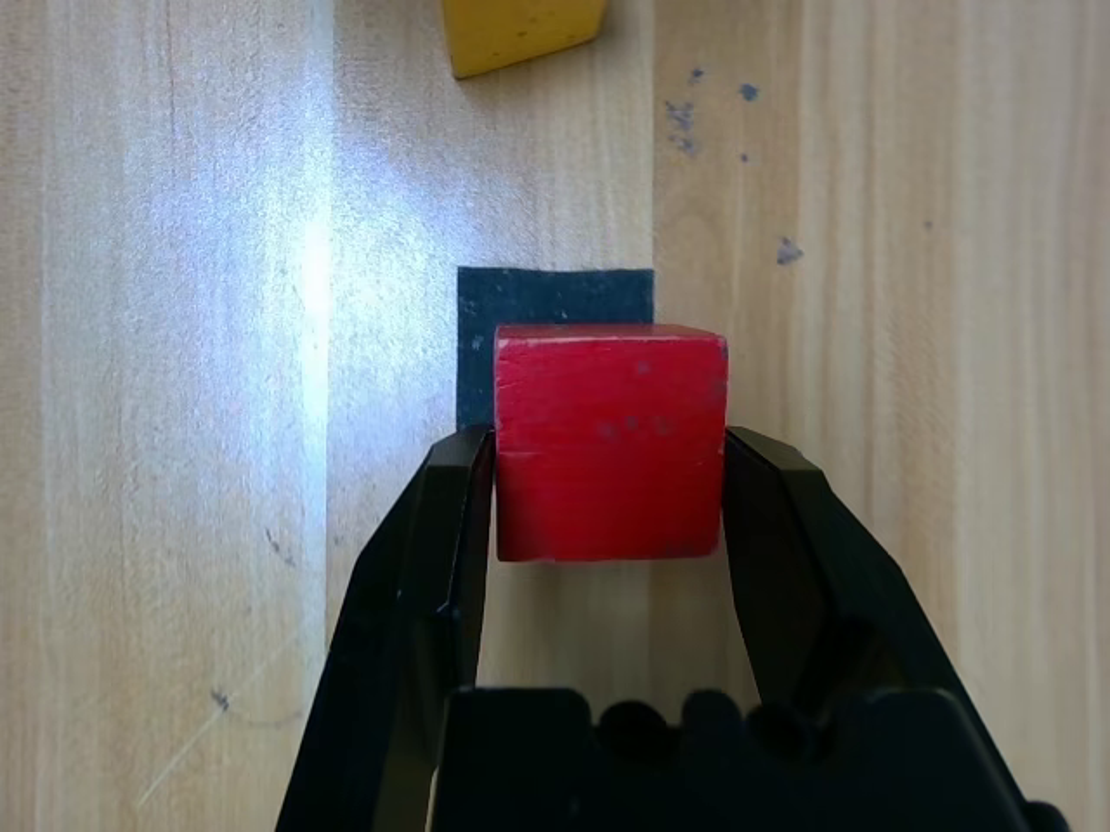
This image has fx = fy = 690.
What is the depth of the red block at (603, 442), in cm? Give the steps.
Physical size ≈ 3.8 cm
Edge pixels: (496, 442), (724, 442)
Size in pixels = 724 - 496 = 228 px
Depth = focal length · physical size / size in pixels = 690 · 3.8 / 228 = 11.5 cm
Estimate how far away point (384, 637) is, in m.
0.074
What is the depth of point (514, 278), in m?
0.170
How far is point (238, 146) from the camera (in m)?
0.167
